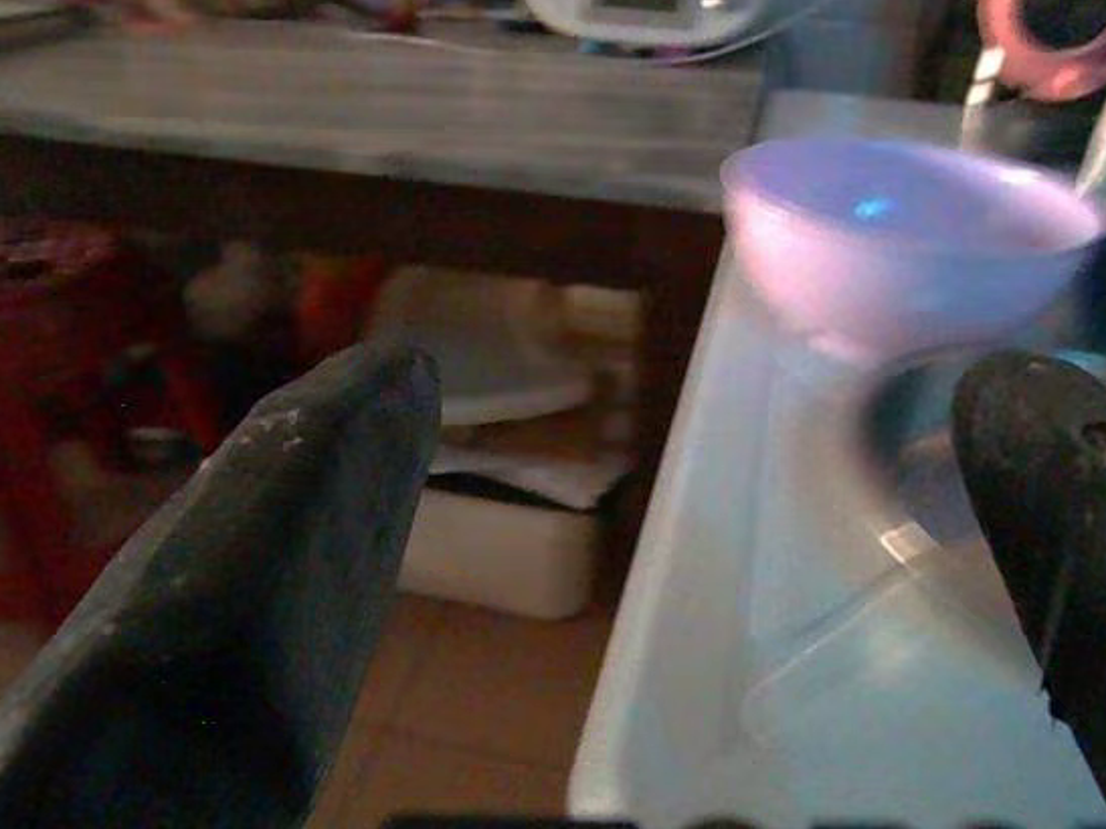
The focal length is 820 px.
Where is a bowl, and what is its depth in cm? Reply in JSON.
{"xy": [870, 257], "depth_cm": 27.9}
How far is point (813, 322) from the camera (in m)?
0.321
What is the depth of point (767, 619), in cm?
21.0
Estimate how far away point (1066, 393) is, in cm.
8.5
